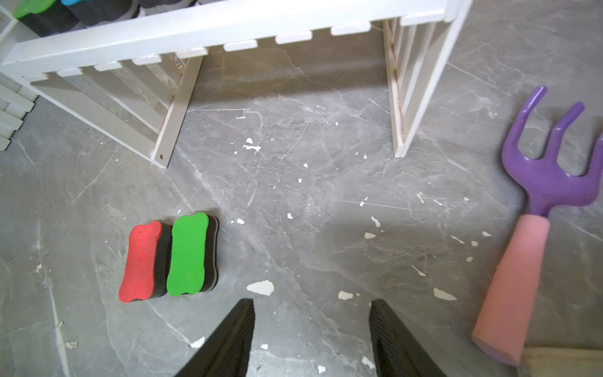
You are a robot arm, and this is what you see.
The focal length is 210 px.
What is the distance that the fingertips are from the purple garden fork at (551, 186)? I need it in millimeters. 226 millimetres
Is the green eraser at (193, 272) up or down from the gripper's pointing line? down
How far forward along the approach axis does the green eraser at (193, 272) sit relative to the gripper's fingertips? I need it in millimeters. 80 millimetres
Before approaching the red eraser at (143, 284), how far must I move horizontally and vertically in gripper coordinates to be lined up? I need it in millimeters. 157 millimetres left; 76 millimetres down
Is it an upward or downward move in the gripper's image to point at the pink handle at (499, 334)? down
